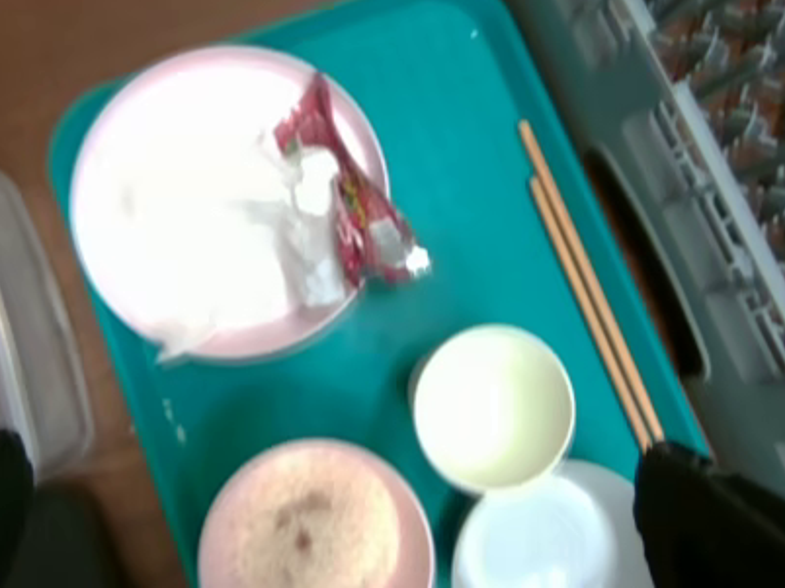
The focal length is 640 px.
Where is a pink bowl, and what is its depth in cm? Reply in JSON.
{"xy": [315, 489], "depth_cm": 36.3}
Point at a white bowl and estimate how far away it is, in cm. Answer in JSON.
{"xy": [493, 391], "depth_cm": 30.5}
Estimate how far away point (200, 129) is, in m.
0.400
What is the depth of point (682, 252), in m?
0.356
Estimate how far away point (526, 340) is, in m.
0.305
